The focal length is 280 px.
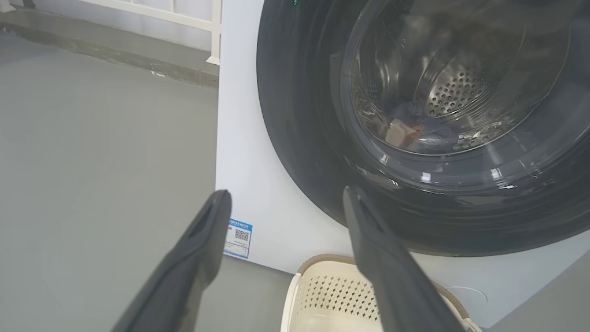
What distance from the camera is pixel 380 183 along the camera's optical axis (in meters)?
0.387

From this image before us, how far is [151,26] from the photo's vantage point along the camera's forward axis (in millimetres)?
1106

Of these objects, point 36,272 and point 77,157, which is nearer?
point 36,272

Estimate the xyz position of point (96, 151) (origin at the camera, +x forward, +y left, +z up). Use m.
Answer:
(0.778, 0.554, 0.040)

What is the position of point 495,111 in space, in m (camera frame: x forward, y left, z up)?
(0.363, -0.263, 0.071)

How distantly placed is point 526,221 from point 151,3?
1250mm

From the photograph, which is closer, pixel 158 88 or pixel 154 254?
pixel 154 254

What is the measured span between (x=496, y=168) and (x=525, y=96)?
9.8cm

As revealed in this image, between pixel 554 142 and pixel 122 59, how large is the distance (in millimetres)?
1353

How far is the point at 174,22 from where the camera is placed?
108.5 cm

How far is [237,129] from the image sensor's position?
405 mm

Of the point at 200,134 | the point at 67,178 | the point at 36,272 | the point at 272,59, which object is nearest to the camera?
the point at 272,59

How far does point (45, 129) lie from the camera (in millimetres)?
805

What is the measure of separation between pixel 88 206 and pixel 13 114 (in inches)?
20.03

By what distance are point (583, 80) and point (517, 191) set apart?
14.6cm

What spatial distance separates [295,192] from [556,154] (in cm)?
34.3

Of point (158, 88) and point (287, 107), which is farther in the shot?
point (158, 88)

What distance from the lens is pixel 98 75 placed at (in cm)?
109.5

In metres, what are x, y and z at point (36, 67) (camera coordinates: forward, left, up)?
(1.051, 1.023, 0.388)

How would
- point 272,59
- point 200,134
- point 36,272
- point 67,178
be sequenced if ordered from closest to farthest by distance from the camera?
point 272,59 < point 36,272 < point 67,178 < point 200,134

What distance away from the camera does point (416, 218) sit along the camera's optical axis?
1.273 ft

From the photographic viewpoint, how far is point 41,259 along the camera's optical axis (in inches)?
20.84

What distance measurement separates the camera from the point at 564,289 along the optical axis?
2.242 feet
